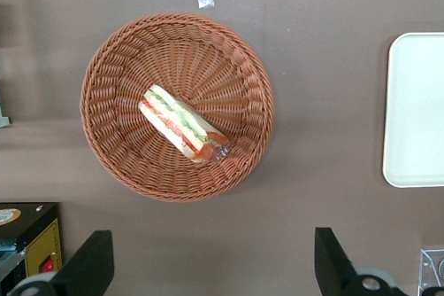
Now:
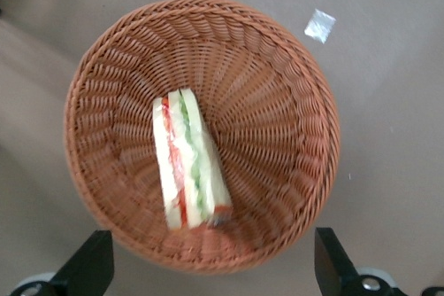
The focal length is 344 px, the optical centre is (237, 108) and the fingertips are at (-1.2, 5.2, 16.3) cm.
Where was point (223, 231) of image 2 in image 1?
[232, 157]
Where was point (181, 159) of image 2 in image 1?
[172, 122]
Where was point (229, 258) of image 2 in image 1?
[243, 165]
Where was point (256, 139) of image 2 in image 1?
[213, 88]
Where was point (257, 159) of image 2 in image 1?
[222, 99]
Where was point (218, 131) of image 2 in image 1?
[188, 98]
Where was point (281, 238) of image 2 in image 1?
[263, 133]
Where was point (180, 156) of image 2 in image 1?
[172, 121]
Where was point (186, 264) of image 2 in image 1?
[220, 186]
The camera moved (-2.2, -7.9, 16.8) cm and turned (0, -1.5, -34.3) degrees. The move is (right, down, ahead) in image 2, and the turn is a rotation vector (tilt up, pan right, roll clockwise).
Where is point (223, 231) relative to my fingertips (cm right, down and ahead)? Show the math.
Same point in image 1: (232, 157)
Lens distortion: small
With the camera's turn undone = (232, 157) rotated by (0, 1.5, 34.3) degrees = (214, 148)
Disparity in y = 148 - 231 = -83 px
Pixels from centre = 148 - 108 = 40 px
Depth = (focal length × move down - pixels from centre × move ahead) / disparity = (344 × (-7.9) - 40 × 16.8) / (-83) = (-2717.6 - 672) / (-83) = -3389.6 / (-83) = 40.8 cm
Right of the camera = (x - centre x) × depth / focal length = (223 - 237) × 40.8 / 344 = -1.7 cm
Down from the camera = (y - centre y) × depth / focal length = (231 - 108) × 40.8 / 344 = 14.6 cm
From the fingertips = (right, down, depth) - fingertips = (-1.7, 14.6, 40.8) - (-1.2, 5.2, 16.3) = (-0.5, 9.4, 24.5) cm
Between the fingers? no
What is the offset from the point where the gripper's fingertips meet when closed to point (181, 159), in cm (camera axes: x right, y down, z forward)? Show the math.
Same point in image 1: (172, 122)
Lens distortion: small
With the camera's turn undone = (172, 122) rotated by (0, 1.5, 34.3) degrees = (184, 86)
Disparity in y = 86 - 159 = -73 px
Pixels from centre = 86 - 108 = -22 px
Depth = (focal length × move down - pixels from centre × move ahead) / disparity = (344 × (-7.9) - (-22) × 16.8) / (-73) = (-2717.6 - (-369.6)) / (-73) = -2348 / (-73) = 32.2 cm
Right of the camera = (x - centre x) × depth / focal length = (181 - 237) × 32.2 / 344 = -5.2 cm
Down from the camera = (y - centre y) × depth / focal length = (159 - 108) × 32.2 / 344 = 4.8 cm
From the fingertips = (right, down, depth) - fingertips = (-5.2, 4.8, 32.2) - (-1.2, 5.2, 16.3) = (-4.0, -0.4, 15.9) cm
Between the fingers? no
